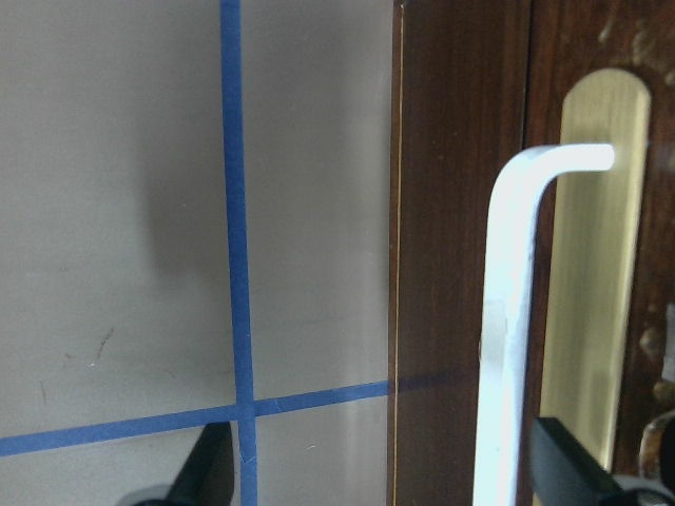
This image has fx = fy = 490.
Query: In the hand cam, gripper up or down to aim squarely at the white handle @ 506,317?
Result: Up.
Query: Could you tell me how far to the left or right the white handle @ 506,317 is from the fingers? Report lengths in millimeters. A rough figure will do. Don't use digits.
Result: Right thirty-four millimetres.
